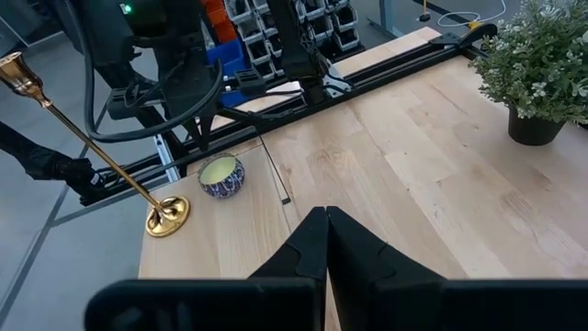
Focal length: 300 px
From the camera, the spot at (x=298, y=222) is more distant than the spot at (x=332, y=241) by 17.4 in.
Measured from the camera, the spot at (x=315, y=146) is 25.4 in away.
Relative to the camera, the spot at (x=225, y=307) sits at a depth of 1.4 in.
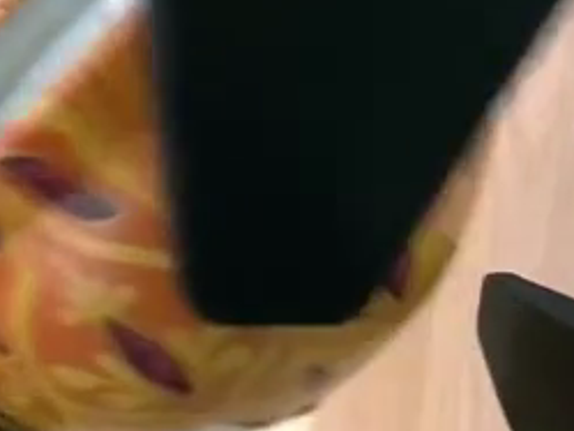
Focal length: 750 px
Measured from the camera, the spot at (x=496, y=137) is 14.7 in away.
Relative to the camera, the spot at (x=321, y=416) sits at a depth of 14.0 in.
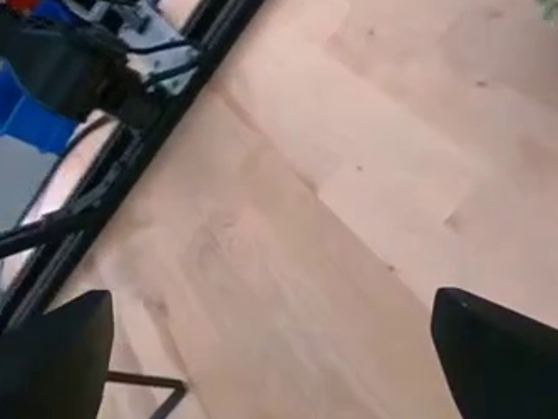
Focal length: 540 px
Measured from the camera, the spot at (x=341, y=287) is 15.7 in away.
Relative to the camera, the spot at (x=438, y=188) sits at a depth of 14.8 in.
